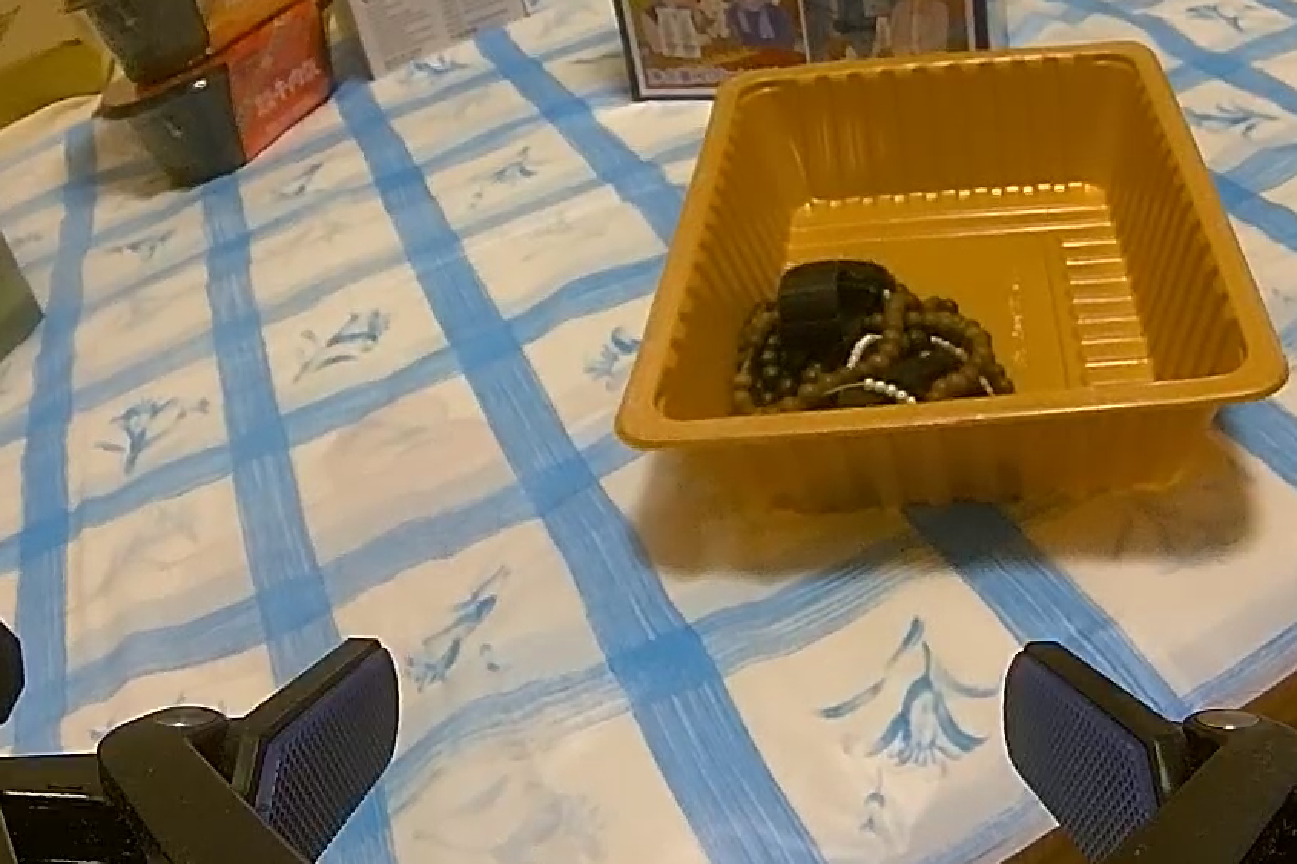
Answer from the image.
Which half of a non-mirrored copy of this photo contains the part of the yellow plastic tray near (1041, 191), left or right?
right
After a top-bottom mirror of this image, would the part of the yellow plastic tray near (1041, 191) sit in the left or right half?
right
